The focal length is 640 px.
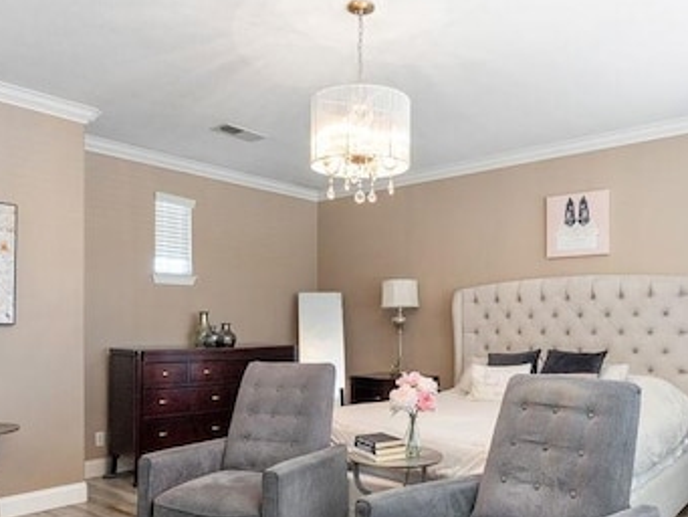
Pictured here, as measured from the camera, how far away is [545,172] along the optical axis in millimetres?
5440

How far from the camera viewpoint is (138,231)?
223 inches

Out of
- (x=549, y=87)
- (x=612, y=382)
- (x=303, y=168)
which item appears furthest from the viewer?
(x=303, y=168)

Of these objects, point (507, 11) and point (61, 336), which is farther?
point (61, 336)

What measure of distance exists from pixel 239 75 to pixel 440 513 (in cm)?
283

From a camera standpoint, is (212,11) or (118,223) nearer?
(212,11)

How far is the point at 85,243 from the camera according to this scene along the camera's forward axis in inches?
209

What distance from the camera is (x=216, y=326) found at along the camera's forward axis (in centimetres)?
617

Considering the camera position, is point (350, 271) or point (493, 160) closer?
point (493, 160)

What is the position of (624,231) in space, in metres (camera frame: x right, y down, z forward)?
(2.19, -0.20, 4.93)

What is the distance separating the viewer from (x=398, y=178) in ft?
21.3

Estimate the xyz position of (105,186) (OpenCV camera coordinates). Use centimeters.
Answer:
(-197, -58, 549)

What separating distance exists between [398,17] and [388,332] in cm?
376

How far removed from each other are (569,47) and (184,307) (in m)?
3.96

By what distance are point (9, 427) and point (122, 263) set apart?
75.6 inches

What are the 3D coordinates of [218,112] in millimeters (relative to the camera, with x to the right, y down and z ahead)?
(-879, -1021, 4699)

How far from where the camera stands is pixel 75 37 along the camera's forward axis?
140 inches

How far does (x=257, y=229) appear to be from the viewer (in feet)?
21.7

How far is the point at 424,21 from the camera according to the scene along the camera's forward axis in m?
3.27

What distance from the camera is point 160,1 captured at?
316cm

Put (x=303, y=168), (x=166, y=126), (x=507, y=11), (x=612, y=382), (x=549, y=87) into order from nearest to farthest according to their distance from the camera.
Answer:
(x=612, y=382) < (x=507, y=11) < (x=549, y=87) < (x=166, y=126) < (x=303, y=168)

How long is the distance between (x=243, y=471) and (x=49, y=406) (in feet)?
5.86

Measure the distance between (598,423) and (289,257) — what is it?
4.93 meters
